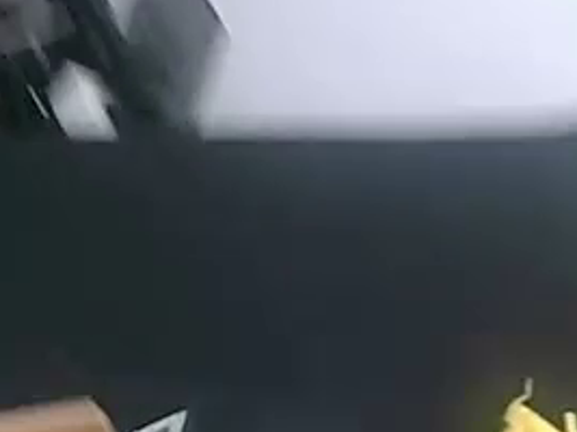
**Question:** Range to the point at (416, 89) (millimetres)? Number only.
**Answer:** 1086

**Question:** What is the distance between the camera and the point at (426, 430) (millimetres)? Number only.
**Answer:** 516

**Question:** How much more depth does the point at (193, 113) have than the point at (558, 238) (millimetres)? Number only.
**Answer:** 829

**Question:** Camera-to-point at (366, 93) range (millimetres)? Number only.
**Answer:** 1161

**Question:** What distance separates the point at (277, 340) from the camera (millimetres)? Number only.
**Answer:** 528

**Question:** Determine whether the point at (398, 65) is located at a distance greater than 600 millimeters from the camera. (Y/N)
**Answer:** Y

